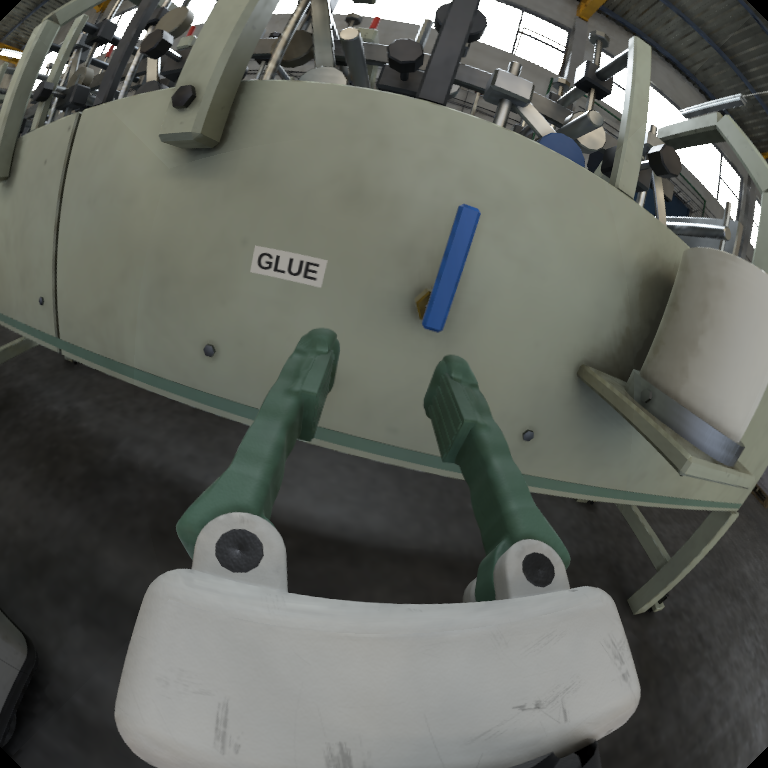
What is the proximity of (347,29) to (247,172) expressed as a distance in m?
0.21

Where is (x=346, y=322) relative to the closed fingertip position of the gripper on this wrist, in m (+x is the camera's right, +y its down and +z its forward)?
(-0.034, -0.050, 0.144)

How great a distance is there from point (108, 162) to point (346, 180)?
299 millimetres

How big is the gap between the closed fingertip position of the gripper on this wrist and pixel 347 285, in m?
0.16

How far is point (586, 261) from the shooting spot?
0.24 m

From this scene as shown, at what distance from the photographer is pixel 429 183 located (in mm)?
227

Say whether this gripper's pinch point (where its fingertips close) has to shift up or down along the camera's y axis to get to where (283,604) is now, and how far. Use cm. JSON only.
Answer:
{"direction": "down", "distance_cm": 3.5}

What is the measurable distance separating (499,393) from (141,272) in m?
0.40

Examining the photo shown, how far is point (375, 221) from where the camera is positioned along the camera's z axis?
0.24 m

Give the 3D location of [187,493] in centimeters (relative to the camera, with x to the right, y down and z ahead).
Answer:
(-50.6, 28.2, 67.9)

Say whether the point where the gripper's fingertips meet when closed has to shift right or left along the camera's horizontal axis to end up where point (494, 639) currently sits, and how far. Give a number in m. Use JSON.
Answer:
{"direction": "right", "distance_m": 0.016}

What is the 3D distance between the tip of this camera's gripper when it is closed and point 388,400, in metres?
0.18

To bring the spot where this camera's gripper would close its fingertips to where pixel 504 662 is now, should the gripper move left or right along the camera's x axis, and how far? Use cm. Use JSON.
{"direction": "right", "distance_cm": 1.8}

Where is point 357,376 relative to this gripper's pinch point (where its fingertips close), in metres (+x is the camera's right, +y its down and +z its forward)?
(-0.025, -0.003, 0.166)

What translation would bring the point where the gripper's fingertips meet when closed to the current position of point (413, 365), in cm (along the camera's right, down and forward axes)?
(2.7, -1.3, 15.9)

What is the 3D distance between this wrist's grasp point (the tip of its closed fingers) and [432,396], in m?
0.02

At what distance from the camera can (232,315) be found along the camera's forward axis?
280mm

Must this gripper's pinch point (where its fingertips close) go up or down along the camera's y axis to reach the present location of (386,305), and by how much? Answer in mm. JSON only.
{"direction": "up", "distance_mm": 64}

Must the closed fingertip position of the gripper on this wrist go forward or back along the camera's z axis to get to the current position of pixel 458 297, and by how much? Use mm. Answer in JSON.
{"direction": "forward", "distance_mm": 131}

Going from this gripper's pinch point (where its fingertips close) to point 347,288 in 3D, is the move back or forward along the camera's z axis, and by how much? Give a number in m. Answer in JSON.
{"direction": "forward", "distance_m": 0.132}
